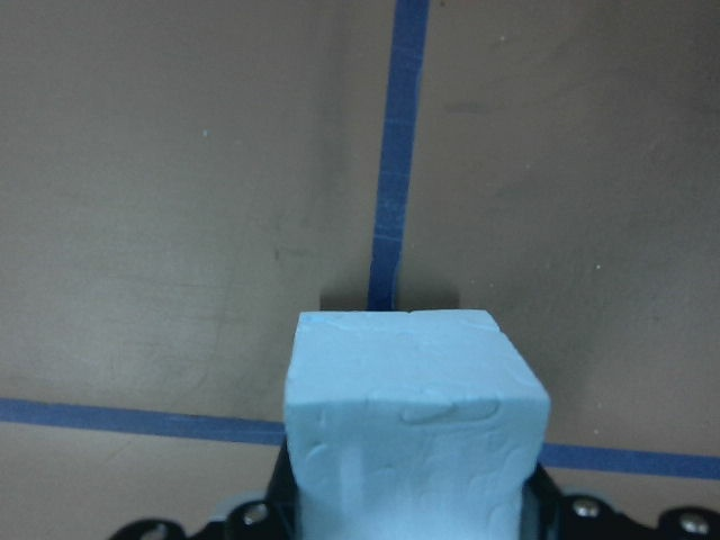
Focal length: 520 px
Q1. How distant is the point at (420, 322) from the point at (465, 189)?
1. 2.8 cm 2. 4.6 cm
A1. 2

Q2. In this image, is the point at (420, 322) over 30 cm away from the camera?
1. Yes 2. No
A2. 2

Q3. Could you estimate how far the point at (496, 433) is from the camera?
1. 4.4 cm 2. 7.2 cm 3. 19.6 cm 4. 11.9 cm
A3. 4

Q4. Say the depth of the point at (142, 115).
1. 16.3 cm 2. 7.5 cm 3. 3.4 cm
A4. 1

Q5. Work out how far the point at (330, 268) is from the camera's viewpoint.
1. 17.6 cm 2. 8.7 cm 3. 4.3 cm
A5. 1

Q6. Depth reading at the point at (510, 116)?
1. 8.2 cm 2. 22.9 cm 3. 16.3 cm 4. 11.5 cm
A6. 3

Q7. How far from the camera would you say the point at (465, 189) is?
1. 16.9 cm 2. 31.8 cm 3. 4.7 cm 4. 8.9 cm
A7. 1

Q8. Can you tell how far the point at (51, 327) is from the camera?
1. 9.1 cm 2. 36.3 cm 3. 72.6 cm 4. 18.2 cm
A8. 4

